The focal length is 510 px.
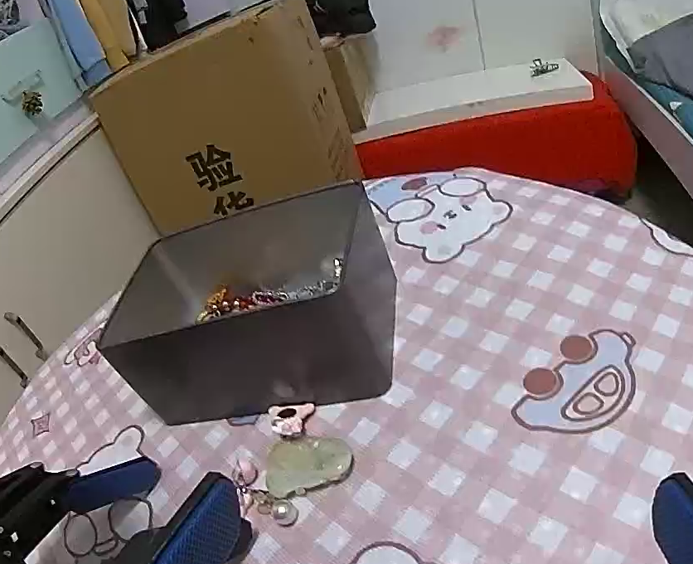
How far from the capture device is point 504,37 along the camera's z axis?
142.4cm

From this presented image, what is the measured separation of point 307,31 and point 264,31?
263 millimetres

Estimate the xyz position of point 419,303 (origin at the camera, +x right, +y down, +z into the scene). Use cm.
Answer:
(4.1, 1.2, 28.4)

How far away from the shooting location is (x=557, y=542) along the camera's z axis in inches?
6.26

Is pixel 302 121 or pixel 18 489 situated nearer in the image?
pixel 18 489

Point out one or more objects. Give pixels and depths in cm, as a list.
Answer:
- charms (303, 464): 22.0 cm
- red bench (505, 133): 127.8 cm
- cardboard carton (230, 126): 98.9 cm

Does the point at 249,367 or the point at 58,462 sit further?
the point at 58,462

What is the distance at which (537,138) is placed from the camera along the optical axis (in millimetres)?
1272

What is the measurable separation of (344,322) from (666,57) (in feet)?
4.074

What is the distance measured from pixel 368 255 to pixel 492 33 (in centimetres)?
146.2

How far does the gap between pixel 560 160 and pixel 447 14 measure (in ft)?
1.909

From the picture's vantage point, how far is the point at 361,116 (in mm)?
1351

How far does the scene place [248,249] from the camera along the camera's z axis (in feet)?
1.021

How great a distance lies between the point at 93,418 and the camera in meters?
0.315

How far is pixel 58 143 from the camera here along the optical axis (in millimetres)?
1000

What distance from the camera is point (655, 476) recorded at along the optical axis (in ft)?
0.529

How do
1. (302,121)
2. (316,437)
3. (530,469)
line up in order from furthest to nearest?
(302,121), (316,437), (530,469)

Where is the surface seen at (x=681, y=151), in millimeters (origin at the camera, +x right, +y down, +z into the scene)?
(711, -308, 919)
